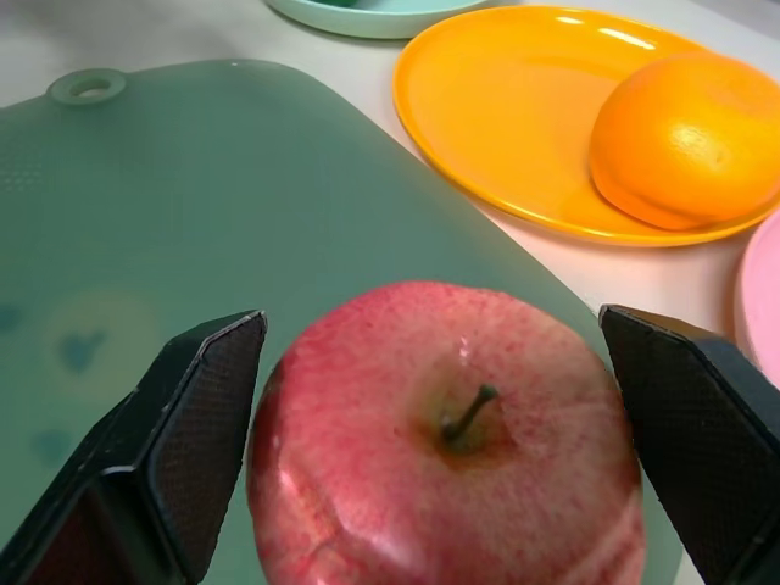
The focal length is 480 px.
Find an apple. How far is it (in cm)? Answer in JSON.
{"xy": [440, 439], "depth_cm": 7.9}
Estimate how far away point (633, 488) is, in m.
0.077
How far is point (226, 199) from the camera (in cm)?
20.9
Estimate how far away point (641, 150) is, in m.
0.186
